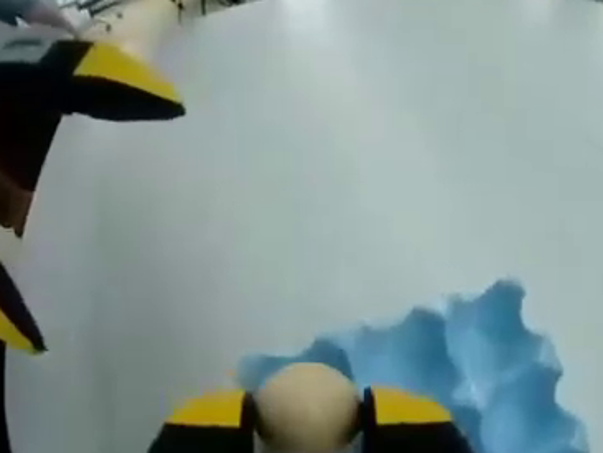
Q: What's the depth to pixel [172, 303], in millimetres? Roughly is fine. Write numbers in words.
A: Two hundred eight millimetres
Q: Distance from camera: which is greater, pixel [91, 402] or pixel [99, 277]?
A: Pixel [99, 277]
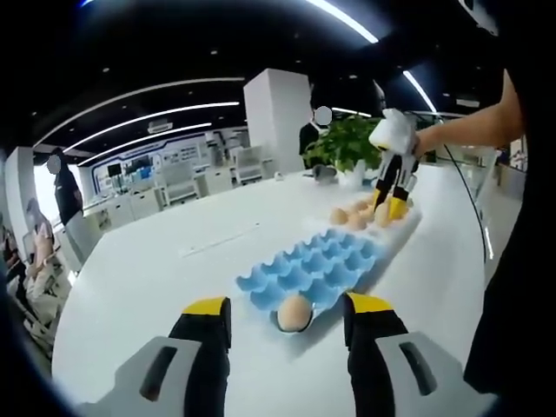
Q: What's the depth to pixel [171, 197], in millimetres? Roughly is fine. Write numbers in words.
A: Two thousand two hundred forty-eight millimetres
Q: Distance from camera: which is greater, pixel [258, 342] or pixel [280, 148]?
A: Pixel [280, 148]
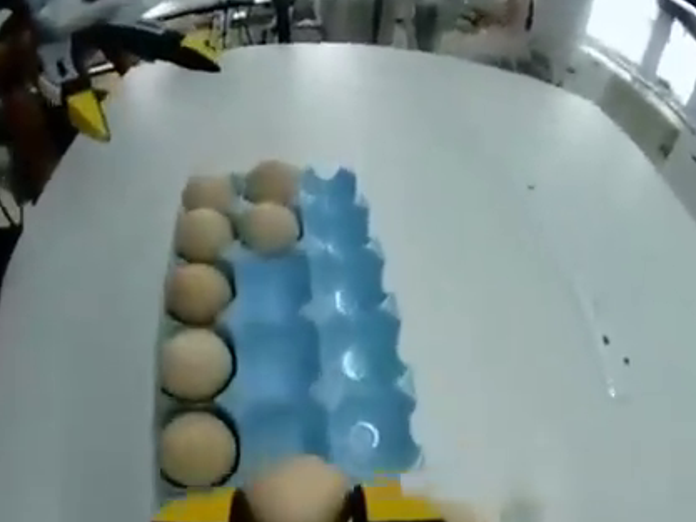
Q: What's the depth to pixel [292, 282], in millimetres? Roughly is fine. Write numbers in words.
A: Two hundred twenty-two millimetres
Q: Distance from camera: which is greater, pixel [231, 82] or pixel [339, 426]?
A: Pixel [231, 82]
